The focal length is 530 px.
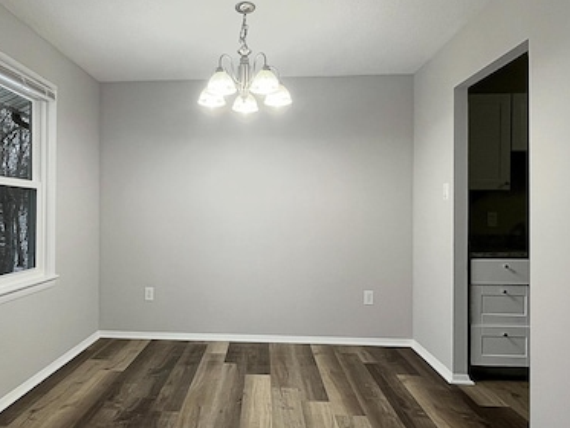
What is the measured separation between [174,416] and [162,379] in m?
0.71

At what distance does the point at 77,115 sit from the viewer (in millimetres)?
4337

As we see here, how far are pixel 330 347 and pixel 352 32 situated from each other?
267 cm

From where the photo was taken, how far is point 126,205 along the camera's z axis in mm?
4923

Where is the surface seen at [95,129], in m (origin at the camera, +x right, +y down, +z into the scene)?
(-1.78, -0.79, 4.80)

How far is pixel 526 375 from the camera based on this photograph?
13.5 ft

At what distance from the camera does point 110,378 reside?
145 inches

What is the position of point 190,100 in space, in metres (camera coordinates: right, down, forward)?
(-0.91, -1.08, 4.93)

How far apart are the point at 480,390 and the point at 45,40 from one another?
3.94 meters

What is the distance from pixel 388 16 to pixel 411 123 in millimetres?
1633

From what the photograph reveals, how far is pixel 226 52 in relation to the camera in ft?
13.5

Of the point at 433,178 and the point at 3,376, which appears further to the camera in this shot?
the point at 433,178

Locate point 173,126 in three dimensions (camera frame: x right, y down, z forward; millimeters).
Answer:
(-1066, -833, 4927)

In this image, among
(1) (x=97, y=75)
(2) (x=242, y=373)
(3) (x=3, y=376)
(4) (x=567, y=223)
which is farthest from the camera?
(1) (x=97, y=75)

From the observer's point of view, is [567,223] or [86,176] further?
[86,176]

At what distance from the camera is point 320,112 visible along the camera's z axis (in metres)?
4.93

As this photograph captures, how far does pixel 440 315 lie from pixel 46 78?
11.3 ft

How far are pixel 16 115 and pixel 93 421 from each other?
2106mm

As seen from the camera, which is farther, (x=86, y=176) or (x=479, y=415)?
(x=86, y=176)

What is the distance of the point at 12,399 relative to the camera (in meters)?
3.17

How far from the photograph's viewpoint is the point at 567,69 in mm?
2442

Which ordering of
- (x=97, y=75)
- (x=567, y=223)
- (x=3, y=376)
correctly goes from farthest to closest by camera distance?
1. (x=97, y=75)
2. (x=3, y=376)
3. (x=567, y=223)

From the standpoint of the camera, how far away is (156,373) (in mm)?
3826
